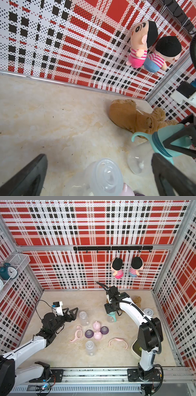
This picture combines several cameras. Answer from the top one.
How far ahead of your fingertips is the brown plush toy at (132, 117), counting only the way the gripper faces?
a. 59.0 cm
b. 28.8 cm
b
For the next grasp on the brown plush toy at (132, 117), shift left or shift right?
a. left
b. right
b
